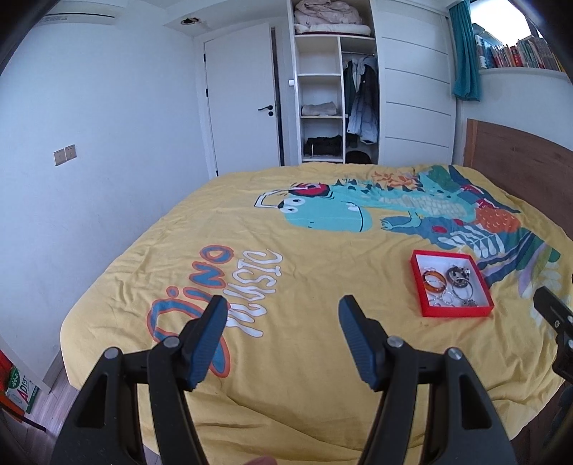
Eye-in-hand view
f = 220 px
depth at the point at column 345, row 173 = 119 cm
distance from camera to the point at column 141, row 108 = 126 cm
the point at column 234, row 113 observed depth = 202 cm
